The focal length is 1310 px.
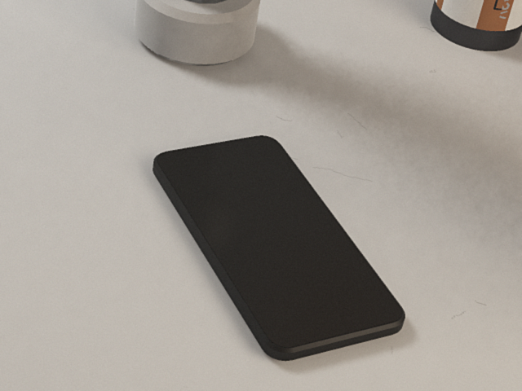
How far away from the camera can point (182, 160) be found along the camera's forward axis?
0.670 m

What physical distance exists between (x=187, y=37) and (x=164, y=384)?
24.7 cm

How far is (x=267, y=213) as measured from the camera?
647 millimetres

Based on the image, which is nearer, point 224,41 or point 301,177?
point 301,177

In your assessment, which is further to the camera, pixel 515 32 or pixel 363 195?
pixel 515 32

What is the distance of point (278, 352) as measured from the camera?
1.890ft

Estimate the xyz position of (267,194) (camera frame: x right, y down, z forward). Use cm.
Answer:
(0.3, -0.1, 65.8)

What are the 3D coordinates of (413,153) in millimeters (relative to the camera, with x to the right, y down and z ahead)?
(84, -23, 718)

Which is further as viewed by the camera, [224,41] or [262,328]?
[224,41]

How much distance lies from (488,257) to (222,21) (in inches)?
8.02

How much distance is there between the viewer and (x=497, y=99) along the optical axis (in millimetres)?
772

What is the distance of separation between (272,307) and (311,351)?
0.094ft

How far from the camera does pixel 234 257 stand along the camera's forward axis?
618 millimetres

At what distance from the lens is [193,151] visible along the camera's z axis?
0.677 meters

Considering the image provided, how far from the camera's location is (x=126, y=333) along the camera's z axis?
581 mm

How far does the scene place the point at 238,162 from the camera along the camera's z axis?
0.675m

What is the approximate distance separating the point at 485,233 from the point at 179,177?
16.0 cm
